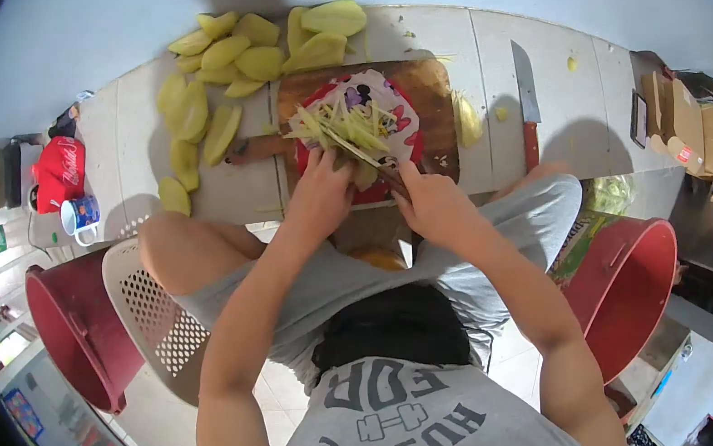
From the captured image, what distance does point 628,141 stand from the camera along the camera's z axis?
48.5cm

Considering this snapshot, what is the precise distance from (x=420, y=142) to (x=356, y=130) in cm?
10.8

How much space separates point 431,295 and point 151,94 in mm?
651

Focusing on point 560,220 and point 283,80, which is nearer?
point 560,220

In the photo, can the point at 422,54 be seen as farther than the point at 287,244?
Yes

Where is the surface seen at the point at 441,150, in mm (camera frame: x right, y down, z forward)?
(142, -121, 442)

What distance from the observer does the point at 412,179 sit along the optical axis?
337 mm

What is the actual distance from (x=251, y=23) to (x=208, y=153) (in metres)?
0.253

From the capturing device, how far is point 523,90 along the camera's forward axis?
0.444 m

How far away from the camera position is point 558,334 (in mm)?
263

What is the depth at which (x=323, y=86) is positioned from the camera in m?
0.405

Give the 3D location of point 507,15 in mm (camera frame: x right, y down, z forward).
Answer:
(312, -438, 403)

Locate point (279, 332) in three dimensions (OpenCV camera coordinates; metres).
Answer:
(-0.122, 0.171, 0.403)

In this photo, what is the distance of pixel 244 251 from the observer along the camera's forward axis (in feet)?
1.380

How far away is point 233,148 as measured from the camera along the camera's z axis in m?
0.437

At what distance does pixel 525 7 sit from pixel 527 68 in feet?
0.542

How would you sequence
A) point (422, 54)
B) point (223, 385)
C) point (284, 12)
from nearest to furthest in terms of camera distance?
point (223, 385) < point (284, 12) < point (422, 54)

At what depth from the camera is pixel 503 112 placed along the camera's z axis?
0.456 meters

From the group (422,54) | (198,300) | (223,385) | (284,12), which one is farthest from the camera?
(422,54)

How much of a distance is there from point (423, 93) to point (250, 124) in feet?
0.982

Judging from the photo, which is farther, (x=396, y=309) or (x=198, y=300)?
(x=396, y=309)

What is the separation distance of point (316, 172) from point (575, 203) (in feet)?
1.344

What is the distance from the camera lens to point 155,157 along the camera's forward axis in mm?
430
